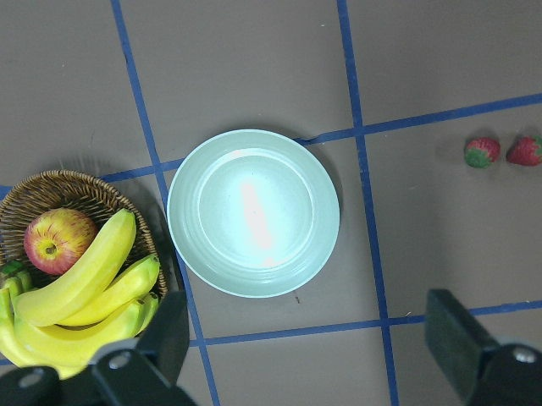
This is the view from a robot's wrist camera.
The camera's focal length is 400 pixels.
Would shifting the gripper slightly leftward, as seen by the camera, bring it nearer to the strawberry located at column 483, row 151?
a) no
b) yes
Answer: a
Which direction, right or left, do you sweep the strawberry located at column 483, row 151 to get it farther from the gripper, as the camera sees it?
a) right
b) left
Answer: a
